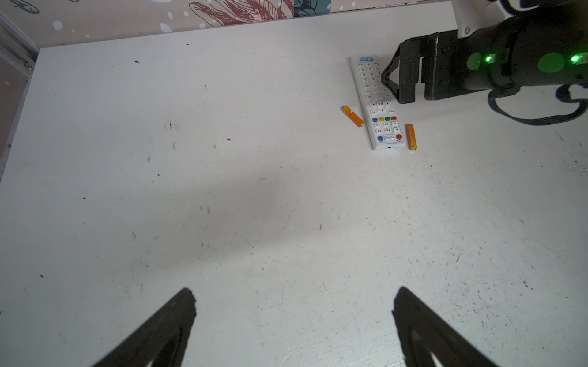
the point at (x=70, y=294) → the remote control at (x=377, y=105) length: 492 millimeters
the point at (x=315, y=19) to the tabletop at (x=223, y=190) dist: 403 millimeters
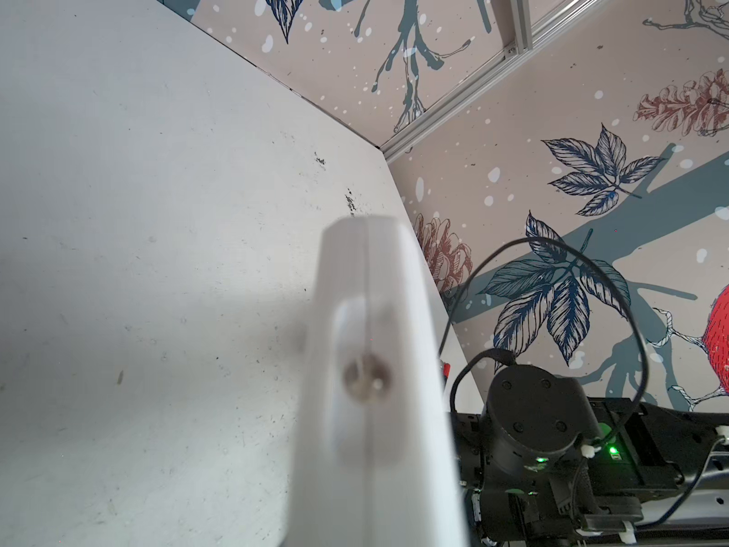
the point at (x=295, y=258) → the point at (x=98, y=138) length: 212 millimeters
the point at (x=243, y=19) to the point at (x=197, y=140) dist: 266 millimeters
